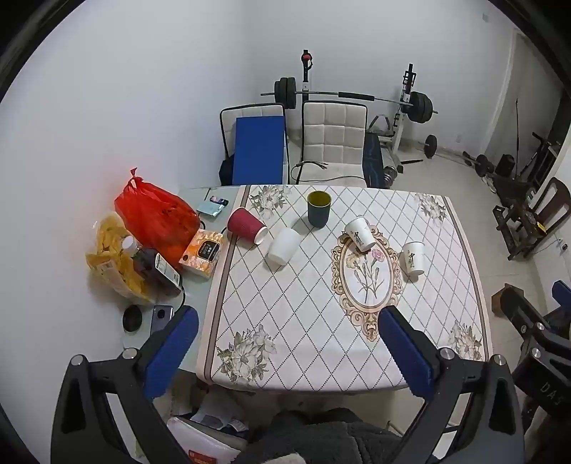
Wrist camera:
The arm sets a ruler down so it separates the phone at column 163, row 313 from the white paper cup at column 413, row 250. Which side of the ruler is the white paper cup at column 413, row 250 on in the image, left or right?
(a) left (b) right
b
Which side of the white paper cup at column 413, row 250 is the inner side, facing the plain white cup at column 284, row 245, in the image, left or right?
(a) right (b) left
b
